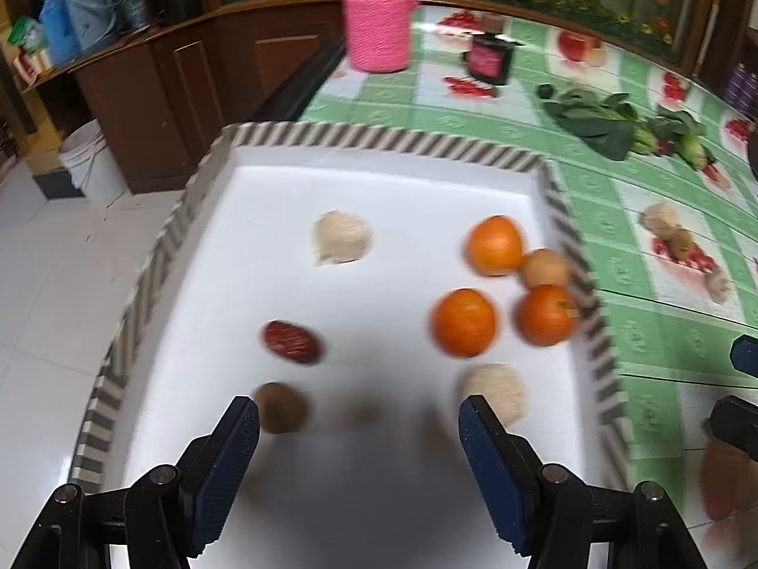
Input: Do you know how wide the red date at [292, 340] is?
Output: Around 16 mm.
Input: Of the brown fruit at [282, 407] and the white tray at [376, 157], which has the smaller depth?
Output: The brown fruit.
Input: Work out how far the pink jar at [379, 27] is from the red date at [292, 340].
Output: Around 363 mm.
Input: please estimate depth for the pink jar at [379, 27]
Output: Around 314 mm.
